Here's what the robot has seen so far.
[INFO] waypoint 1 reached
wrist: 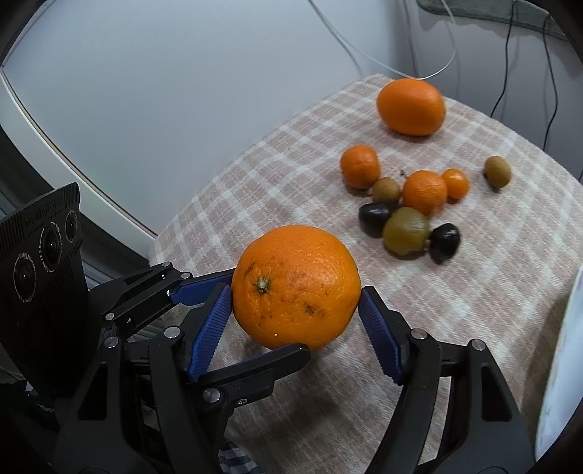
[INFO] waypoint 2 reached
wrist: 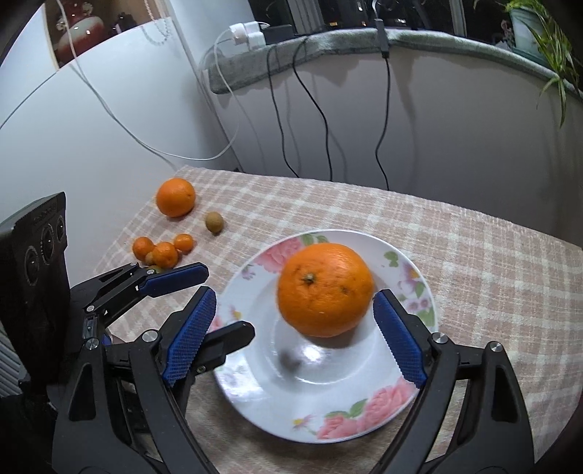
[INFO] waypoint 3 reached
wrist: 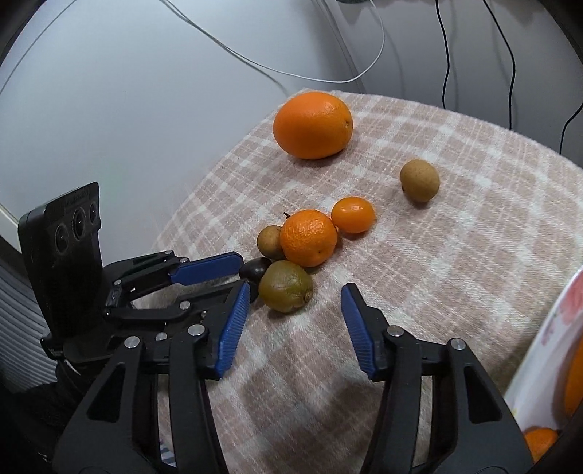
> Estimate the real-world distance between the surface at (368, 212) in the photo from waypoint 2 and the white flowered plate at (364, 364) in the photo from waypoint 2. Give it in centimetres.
Somewhere around 16.8 cm.
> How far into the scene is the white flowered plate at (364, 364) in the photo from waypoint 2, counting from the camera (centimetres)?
Around 14.6 cm.
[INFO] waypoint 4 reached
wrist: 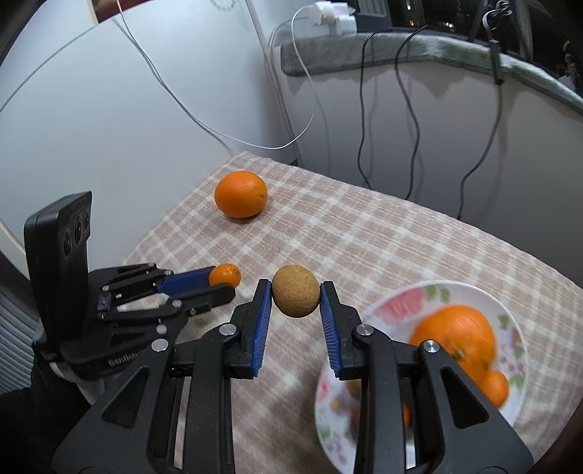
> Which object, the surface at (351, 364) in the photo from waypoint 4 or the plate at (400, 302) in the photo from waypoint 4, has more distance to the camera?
The plate at (400, 302) in the photo from waypoint 4.
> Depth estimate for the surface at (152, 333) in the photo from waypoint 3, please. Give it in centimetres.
It's 10.0 cm away.
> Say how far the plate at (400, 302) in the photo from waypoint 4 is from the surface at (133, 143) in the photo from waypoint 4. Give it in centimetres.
Around 42.6 cm, point to point.
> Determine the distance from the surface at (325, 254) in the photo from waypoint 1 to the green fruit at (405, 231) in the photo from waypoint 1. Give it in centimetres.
Close to 6.7 cm.
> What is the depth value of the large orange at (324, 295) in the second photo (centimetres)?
Depth: 13.8 cm.
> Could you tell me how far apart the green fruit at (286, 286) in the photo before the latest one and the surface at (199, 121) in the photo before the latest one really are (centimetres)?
Around 26.9 cm, point to point.
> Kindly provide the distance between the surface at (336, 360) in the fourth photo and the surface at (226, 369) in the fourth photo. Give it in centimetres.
3.8 cm
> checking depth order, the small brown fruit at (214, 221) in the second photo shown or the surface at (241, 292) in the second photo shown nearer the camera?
Going with the surface at (241, 292) in the second photo shown.
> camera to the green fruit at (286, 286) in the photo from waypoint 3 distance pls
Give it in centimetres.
Roughly 12.9 cm.
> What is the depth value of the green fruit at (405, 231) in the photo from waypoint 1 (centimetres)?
Maybe 13.4 cm.
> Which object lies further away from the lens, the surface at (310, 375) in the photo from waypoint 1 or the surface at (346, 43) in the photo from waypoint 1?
It would be the surface at (346, 43) in the photo from waypoint 1.
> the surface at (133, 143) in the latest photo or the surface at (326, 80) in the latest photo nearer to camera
The nearer one is the surface at (133, 143) in the latest photo.
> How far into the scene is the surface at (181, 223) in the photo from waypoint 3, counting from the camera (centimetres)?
Depth: 27.2 cm.
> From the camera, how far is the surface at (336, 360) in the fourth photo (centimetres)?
The camera is 6.9 cm from the surface at (336, 360) in the fourth photo.
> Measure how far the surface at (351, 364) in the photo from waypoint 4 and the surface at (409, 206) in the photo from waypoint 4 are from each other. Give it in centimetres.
It comes to 23.8 cm.
